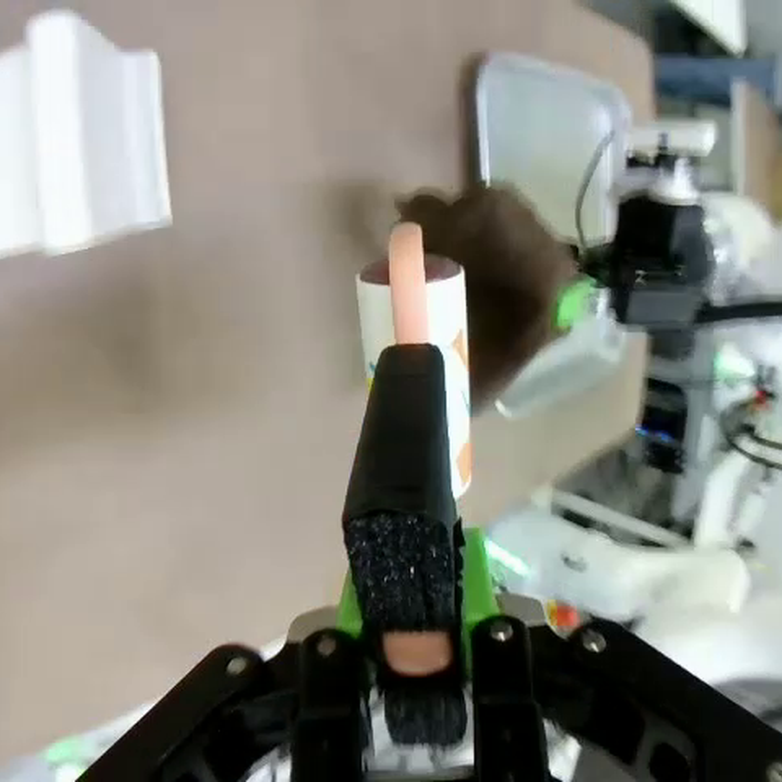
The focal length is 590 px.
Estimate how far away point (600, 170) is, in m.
0.671
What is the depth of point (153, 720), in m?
0.086
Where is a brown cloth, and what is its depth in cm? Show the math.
Location: (518, 267)
Endpoints: (470, 189), (532, 356)
Size in pixels = sqrt((532 - 470)**2 + (356 - 189)**2) = 178 px
Real size ~ 11.0 cm
Distance = focal length * real size / size in pixels = 590 * 11.0 / 178 = 36.5 cm
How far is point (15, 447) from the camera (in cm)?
30.2
